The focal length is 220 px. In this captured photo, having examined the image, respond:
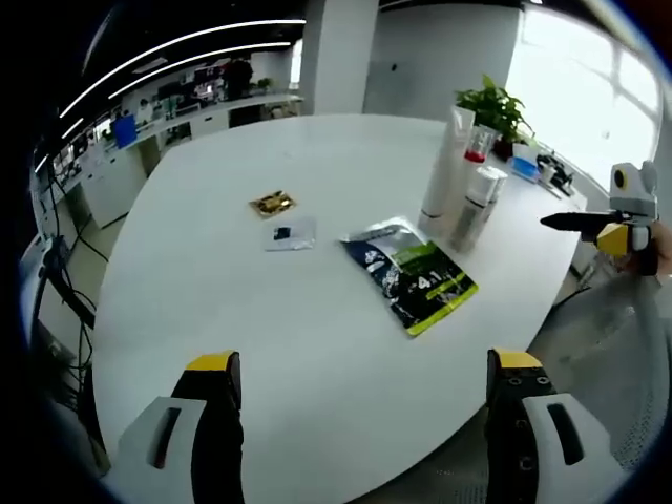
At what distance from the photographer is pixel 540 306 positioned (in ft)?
0.774

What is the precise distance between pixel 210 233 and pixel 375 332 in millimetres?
267

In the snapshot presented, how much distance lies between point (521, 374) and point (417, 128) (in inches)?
43.76

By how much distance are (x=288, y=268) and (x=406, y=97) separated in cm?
313.9

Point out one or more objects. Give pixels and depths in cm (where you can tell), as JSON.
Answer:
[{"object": "gold sachet", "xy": [272, 203], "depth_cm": 33.7}, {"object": "red collar", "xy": [476, 156], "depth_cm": 25.1}, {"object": "tall white tube", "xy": [445, 160], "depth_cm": 23.2}, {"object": "white table", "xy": [263, 336], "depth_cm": 18.6}, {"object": "potted plant", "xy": [494, 105], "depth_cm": 66.7}, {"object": "clear sachet", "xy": [289, 233]}]

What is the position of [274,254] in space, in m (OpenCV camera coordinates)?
(-0.101, -0.004, 0.260)

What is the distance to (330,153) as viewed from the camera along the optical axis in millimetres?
516

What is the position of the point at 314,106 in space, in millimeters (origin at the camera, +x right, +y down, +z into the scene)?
(-508, -1799, 2156)

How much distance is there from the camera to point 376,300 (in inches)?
8.96

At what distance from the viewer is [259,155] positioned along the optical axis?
491 mm

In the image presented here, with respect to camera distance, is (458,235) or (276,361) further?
(458,235)

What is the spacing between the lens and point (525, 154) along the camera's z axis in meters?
0.629

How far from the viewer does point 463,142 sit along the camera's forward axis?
22.4 centimetres

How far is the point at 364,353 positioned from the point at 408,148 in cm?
63.3

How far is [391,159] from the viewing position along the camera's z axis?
1.733 feet

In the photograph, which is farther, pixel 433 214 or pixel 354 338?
pixel 433 214

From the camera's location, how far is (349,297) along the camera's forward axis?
227 millimetres
